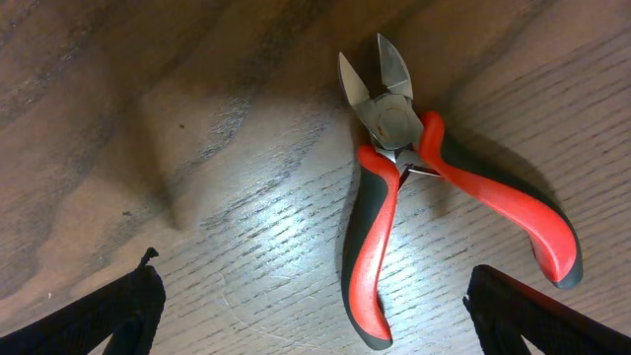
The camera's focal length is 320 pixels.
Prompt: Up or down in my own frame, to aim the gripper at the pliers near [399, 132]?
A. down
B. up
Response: B

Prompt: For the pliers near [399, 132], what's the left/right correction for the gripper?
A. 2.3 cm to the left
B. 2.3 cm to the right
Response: B

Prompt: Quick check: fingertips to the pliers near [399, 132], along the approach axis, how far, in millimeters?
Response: 11 mm

